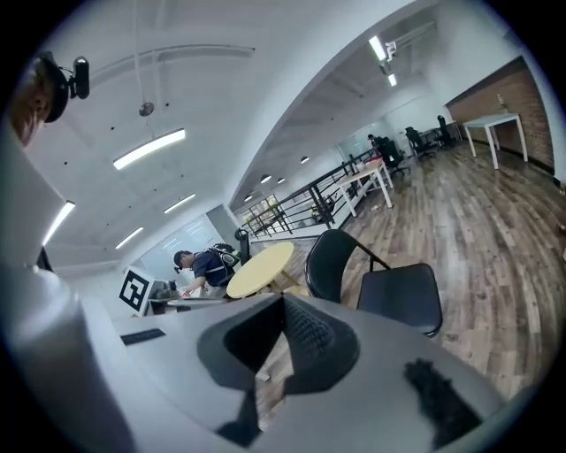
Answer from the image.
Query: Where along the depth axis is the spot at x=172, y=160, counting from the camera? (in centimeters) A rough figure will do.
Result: The spot at x=172, y=160 sits about 290 cm away.
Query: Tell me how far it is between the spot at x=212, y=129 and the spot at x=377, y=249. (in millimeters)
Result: Estimated: 4394 mm.
